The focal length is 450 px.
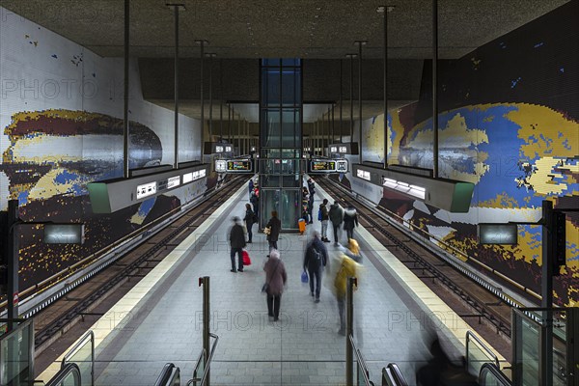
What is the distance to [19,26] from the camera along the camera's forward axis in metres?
6.67

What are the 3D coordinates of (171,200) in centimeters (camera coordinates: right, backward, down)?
(-471, -1789, 29)

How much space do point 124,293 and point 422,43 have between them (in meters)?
7.43

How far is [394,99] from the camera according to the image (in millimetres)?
13695

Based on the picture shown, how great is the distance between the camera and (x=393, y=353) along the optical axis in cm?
573

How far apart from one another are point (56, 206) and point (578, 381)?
784 centimetres

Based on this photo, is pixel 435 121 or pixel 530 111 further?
pixel 530 111

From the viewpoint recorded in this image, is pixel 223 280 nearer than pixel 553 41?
No

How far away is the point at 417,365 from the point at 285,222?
9.35 m

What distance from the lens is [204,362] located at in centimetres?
442

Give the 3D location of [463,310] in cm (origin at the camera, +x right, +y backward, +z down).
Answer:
(290, -748, 195)

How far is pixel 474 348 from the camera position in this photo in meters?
5.10

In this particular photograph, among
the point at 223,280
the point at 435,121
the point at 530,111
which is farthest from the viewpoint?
the point at 223,280

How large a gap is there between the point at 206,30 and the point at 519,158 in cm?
593

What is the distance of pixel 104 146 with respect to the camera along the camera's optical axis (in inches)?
415

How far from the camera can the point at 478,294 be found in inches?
333

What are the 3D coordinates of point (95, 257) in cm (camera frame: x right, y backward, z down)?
(-413, -952, 136)

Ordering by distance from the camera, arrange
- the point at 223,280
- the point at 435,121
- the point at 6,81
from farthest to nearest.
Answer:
the point at 223,280 > the point at 6,81 > the point at 435,121

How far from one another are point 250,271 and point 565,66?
22.5 feet

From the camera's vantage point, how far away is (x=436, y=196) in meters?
4.25

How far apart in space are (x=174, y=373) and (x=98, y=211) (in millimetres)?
1606

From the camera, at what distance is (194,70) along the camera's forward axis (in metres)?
13.4

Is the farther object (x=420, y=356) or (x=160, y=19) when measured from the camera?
(x=160, y=19)
